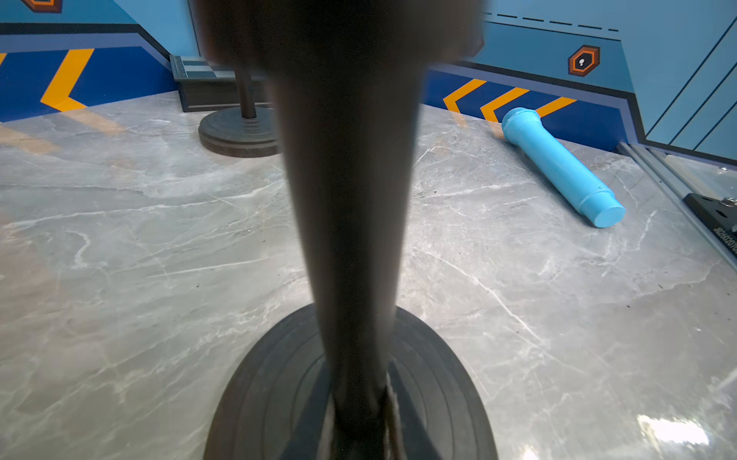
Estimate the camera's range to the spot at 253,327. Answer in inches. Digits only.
5.6
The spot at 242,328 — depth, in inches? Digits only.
5.5
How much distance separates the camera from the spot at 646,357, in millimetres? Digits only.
157
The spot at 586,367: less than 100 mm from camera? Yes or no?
no
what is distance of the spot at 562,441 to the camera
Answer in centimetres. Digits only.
11.9
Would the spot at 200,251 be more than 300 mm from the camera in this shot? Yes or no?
no
